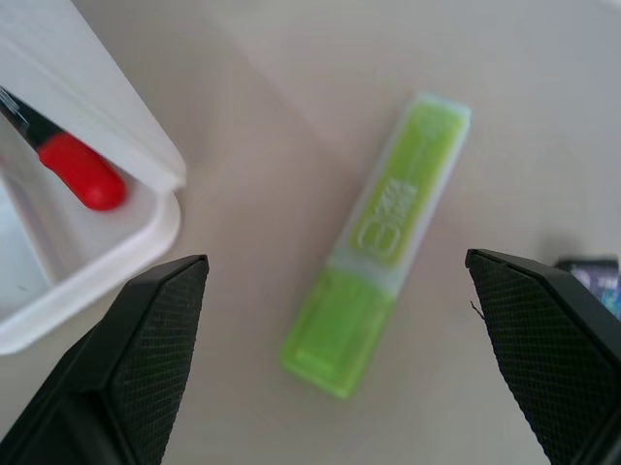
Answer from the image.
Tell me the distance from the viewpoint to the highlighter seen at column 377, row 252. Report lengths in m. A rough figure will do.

The highlighter seen at column 377, row 252 lies at roughly 0.15 metres from the camera.

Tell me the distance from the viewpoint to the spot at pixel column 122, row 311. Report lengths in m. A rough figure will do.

The spot at pixel column 122, row 311 lies at roughly 0.07 metres from the camera.

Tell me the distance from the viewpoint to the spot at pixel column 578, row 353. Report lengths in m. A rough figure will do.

The spot at pixel column 578, row 353 lies at roughly 0.06 metres from the camera.

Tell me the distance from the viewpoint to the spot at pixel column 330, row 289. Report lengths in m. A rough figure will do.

The spot at pixel column 330, row 289 lies at roughly 0.15 metres from the camera.

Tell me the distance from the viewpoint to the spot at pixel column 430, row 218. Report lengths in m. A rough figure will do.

The spot at pixel column 430, row 218 lies at roughly 0.16 metres from the camera.

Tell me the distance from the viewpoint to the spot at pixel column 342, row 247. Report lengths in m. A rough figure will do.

The spot at pixel column 342, row 247 lies at roughly 0.15 metres from the camera.

